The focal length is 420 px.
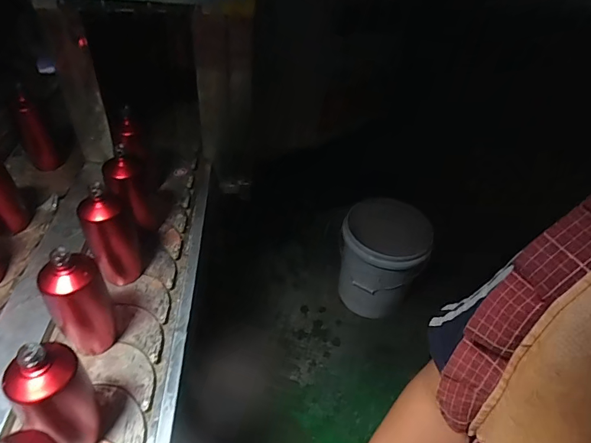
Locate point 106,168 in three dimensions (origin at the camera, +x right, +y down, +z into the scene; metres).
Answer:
(-0.351, -0.098, 0.774)

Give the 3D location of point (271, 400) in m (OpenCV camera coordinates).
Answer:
(-0.076, 0.567, 1.319)

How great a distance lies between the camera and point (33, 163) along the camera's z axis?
1.003 metres

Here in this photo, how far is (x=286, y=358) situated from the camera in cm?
141.2

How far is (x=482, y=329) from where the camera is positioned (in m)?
0.225

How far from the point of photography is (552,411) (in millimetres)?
198

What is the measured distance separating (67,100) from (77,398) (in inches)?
26.04

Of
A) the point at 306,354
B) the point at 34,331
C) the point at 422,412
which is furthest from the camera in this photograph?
the point at 306,354

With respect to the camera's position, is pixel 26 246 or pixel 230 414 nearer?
pixel 26 246

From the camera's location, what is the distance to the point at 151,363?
2.209 feet

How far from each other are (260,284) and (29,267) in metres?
0.849

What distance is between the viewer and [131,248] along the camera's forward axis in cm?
77.8

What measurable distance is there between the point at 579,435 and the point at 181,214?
2.771 ft

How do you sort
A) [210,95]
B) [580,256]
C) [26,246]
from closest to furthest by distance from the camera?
[580,256] → [26,246] → [210,95]

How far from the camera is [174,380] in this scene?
0.643 m

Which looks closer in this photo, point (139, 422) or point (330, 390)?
point (139, 422)

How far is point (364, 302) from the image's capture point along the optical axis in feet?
4.938

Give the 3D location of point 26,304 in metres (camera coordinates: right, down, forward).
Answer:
(-0.464, 0.143, 0.718)

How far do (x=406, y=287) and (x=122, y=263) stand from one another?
3.199 ft

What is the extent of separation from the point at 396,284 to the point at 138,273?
35.08 inches

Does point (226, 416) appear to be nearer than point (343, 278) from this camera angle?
Yes

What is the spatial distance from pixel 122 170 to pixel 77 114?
292 millimetres

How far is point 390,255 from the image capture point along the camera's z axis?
1307 millimetres
